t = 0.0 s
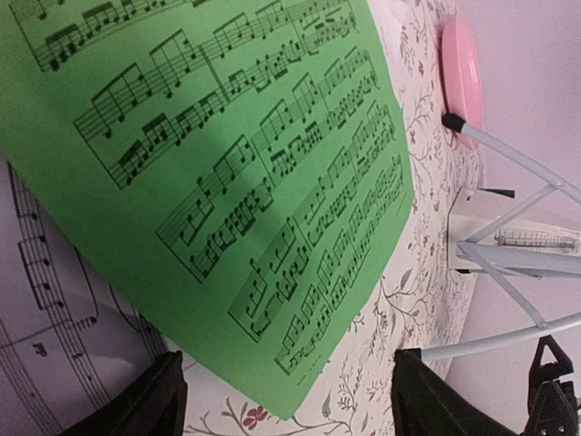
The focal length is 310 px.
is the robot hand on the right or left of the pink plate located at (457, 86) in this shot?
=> left
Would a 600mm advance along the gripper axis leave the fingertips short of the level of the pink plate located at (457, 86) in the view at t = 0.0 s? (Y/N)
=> N
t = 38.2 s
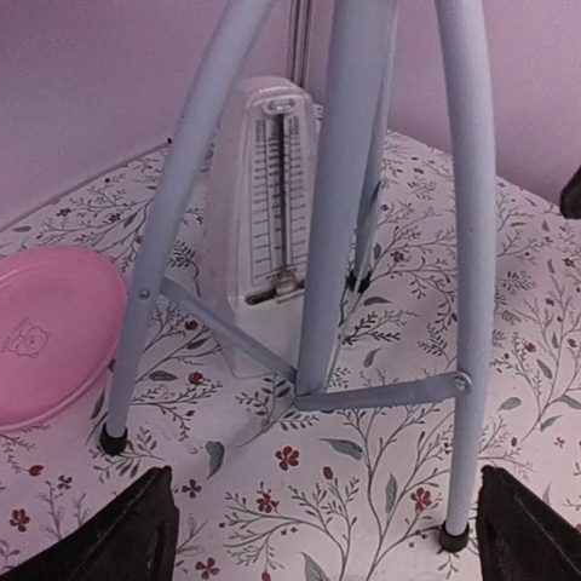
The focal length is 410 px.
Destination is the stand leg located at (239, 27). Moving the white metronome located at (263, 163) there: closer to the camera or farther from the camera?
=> closer
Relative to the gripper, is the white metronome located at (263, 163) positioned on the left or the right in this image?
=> left
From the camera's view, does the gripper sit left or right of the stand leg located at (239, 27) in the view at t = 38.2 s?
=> right
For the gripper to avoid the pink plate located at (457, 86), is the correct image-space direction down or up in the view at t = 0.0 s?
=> down
